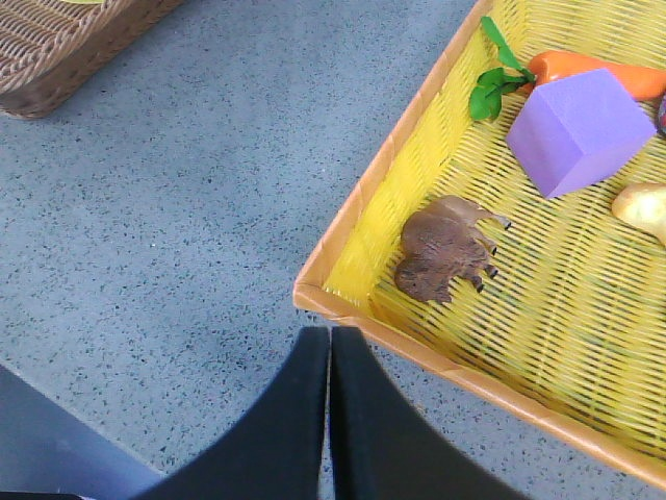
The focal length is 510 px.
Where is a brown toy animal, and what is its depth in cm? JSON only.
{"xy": [444, 247], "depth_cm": 31.3}
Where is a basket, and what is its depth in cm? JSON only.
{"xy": [560, 341], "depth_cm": 31.7}
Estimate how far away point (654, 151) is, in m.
0.41
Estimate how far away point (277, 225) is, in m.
0.36
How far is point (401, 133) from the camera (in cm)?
31.1
